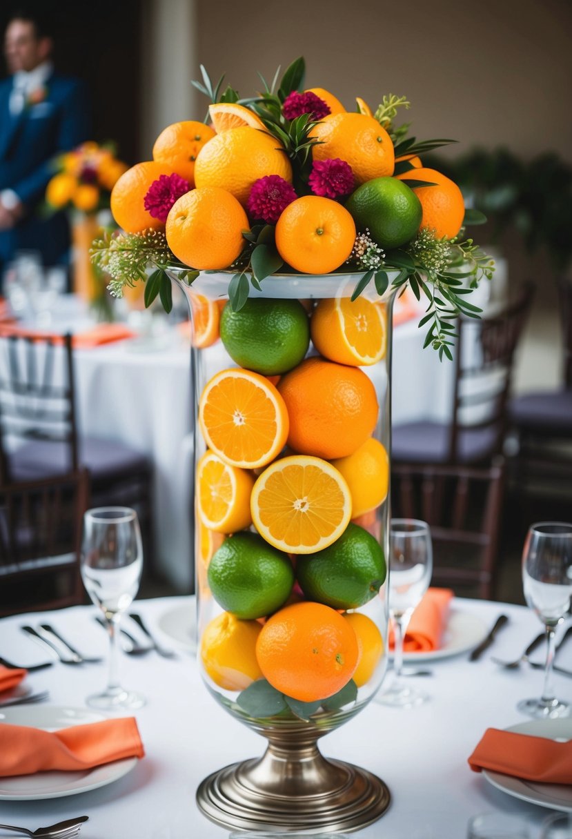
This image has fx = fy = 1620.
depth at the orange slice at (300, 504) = 137 cm
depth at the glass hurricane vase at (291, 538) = 137 cm
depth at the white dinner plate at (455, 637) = 176 cm
